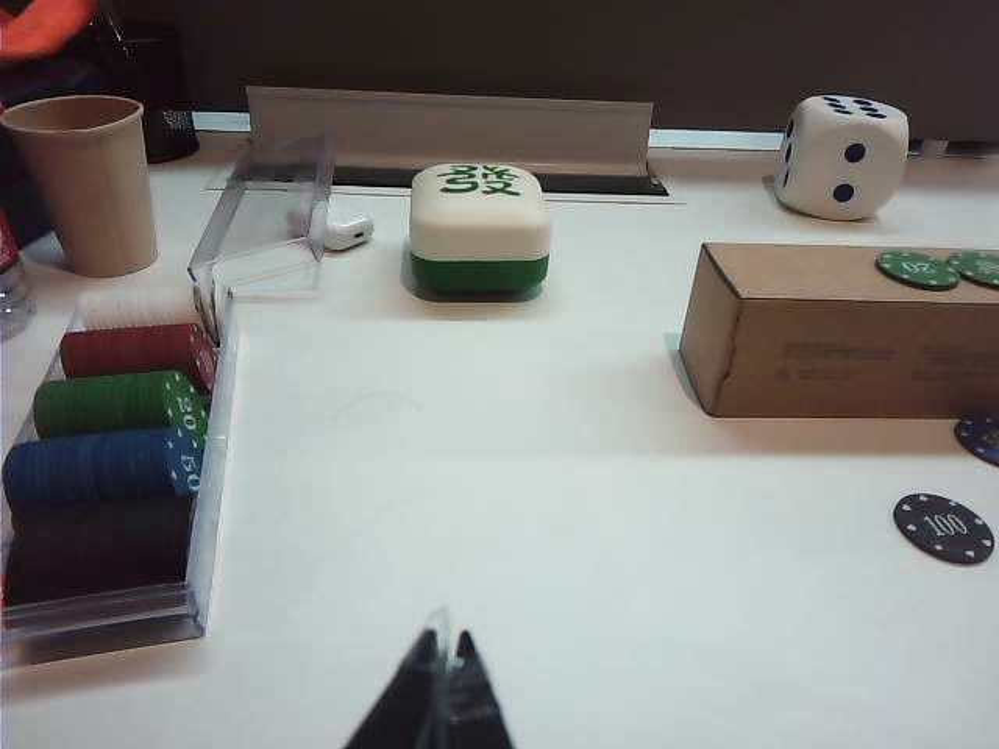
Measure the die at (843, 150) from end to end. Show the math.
Physical size ≈ 10.1 cm
Edge pixels: (832, 219), (852, 97)
Apparent size = √((852 − 832)² + (219 − 97)²) = 124 px
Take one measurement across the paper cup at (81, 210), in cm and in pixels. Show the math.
Physical size ≈ 10.8 cm
Edge pixels: (69, 97), (88, 276)
Apparent size = √((88 − 69)² + (276 − 97)²) = 180 px
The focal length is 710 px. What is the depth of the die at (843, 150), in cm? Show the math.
Distance from the camera = focal length × physical size / apparent size = 710 × 10.1 / 124 = 57.8 cm
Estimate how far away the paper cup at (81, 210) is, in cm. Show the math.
Distance from the camera = focal length × physical size / apparent size = 710 × 10.8 / 180 = 42.6 cm
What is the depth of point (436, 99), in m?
0.65
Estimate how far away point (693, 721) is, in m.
0.23
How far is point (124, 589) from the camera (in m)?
0.23
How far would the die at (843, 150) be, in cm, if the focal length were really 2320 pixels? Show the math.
Distance from the camera = focal length × physical size / apparent size = 2320 × 10.1 / 124 = 189.0 cm
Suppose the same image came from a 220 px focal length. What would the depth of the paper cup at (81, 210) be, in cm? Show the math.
Distance from the camera = focal length × physical size / apparent size = 220 × 10.8 / 180 = 13.2 cm
